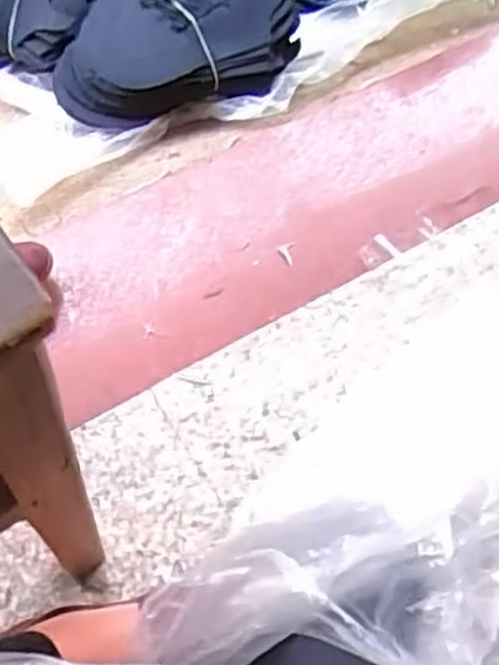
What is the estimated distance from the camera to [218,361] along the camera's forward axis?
2.575ft

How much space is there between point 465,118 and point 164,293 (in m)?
0.419

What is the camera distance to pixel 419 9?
1.032m

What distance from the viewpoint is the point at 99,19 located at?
3.078 feet

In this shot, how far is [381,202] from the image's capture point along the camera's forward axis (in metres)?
0.884

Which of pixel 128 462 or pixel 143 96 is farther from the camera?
pixel 143 96

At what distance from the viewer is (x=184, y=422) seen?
2.474 feet

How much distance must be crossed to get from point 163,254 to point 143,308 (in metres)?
0.064

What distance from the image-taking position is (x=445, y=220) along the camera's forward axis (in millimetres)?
877

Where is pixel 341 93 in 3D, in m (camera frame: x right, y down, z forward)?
(0.111, -0.290, 0.974)

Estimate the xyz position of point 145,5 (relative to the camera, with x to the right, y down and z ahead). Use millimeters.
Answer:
(-123, -387, 928)

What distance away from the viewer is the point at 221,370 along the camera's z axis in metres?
0.781

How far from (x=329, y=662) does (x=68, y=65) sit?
72.9 centimetres

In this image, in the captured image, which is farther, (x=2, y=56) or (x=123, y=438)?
(x=2, y=56)

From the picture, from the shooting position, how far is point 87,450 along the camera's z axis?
0.735 metres

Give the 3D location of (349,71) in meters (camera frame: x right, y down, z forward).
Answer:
(0.124, -0.324, 0.995)

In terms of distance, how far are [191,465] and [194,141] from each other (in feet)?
1.300

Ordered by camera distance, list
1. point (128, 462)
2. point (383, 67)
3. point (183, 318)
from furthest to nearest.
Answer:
1. point (383, 67)
2. point (183, 318)
3. point (128, 462)

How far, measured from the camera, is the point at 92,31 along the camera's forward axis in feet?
3.068

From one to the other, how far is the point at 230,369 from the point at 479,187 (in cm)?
35.4

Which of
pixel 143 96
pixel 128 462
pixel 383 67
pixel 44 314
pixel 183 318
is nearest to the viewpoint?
pixel 44 314

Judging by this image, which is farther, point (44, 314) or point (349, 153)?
point (349, 153)
